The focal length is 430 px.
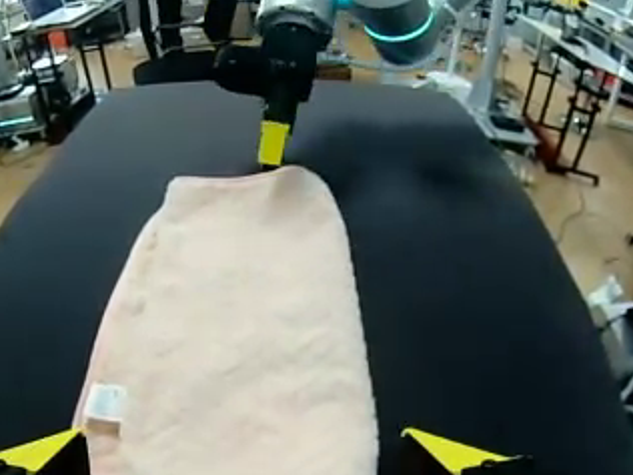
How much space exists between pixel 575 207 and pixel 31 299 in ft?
7.194

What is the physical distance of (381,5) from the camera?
17.38 inches

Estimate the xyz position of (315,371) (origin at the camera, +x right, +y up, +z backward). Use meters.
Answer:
(0.001, -0.089, -0.273)

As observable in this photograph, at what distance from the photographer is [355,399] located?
0.258 m

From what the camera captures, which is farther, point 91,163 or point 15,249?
point 91,163

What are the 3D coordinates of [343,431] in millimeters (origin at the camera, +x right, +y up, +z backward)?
(20, -115, -236)

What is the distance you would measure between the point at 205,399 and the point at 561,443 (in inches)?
11.18

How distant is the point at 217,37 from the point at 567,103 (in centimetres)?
271.5

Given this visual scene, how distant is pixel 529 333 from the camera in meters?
0.359

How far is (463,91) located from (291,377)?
270.6 cm

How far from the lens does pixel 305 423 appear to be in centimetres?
23.8

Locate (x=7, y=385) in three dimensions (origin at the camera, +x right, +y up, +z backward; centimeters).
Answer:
(-25.1, -12.0, -26.5)

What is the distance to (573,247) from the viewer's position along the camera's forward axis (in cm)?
160.0

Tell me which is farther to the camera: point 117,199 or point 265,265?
point 117,199

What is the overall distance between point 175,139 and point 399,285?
0.378 m

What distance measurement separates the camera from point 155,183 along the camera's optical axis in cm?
48.7

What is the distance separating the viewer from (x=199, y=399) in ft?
0.816

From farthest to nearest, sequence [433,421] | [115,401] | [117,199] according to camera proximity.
1. [117,199]
2. [433,421]
3. [115,401]

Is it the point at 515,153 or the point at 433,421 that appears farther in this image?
the point at 515,153

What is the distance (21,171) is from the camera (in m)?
1.805

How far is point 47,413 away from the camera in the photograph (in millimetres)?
255

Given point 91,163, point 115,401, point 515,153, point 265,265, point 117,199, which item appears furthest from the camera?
point 515,153

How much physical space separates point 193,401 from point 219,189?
0.236m
